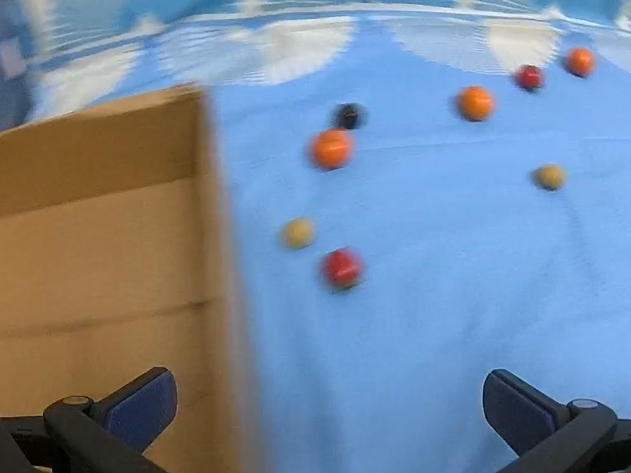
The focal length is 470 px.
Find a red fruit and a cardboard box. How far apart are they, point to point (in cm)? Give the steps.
Red fruit: pixel (343, 269), depth ~ 38.7 cm
Cardboard box: pixel (62, 255), depth ~ 39.7 cm
Gap in the image plane ~ 26.7 cm
Depth gap = 39.7 - 38.7 = 1.0 cm
Distance = sqrt(gap in the image plane**2 + depth gap**2) = sqrt(26.7**2 + 1.0**2) = 26.7 cm
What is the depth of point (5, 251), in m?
0.397
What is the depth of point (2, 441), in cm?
6.7
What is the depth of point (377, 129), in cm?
50.4
